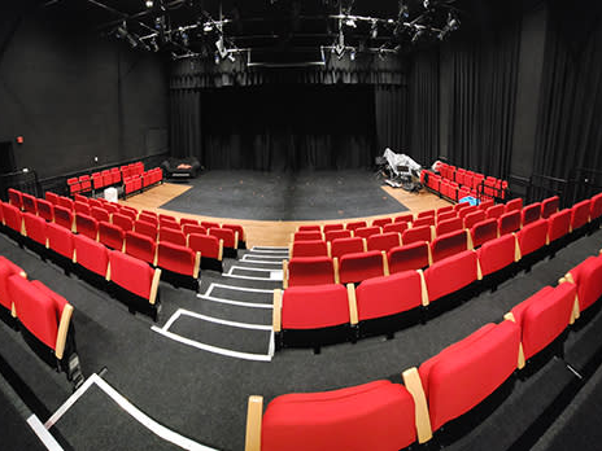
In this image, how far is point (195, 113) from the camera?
59.3ft

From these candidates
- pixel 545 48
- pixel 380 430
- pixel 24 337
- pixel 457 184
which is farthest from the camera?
pixel 457 184

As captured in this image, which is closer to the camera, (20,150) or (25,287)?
(25,287)

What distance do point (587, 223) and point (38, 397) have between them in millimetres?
7525

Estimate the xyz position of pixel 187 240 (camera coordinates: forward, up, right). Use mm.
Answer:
(5149, -241, -1814)

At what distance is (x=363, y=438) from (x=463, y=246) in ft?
13.1

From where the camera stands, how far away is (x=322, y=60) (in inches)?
576

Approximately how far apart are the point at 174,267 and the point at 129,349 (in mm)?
1478

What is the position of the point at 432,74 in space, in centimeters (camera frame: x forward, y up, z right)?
(1506, 706, 616)

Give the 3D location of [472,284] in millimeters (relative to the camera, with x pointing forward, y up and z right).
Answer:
(3501, -644, 1870)

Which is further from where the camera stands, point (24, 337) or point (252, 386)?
point (24, 337)

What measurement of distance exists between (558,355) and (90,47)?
16170 millimetres

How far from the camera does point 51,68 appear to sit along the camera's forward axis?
10.9 meters

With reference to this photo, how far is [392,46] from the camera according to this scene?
627 inches

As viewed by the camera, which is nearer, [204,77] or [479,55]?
[479,55]

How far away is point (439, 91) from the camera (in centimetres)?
1483

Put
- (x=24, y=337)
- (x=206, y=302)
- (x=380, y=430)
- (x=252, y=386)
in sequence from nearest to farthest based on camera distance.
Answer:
1. (x=380, y=430)
2. (x=252, y=386)
3. (x=24, y=337)
4. (x=206, y=302)

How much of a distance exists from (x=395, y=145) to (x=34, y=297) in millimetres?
17897

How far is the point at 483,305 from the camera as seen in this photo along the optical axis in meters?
3.43

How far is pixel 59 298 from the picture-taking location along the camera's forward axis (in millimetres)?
2578

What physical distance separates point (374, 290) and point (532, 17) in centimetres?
1115

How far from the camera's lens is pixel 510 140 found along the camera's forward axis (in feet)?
35.0

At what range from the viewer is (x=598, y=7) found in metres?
7.58
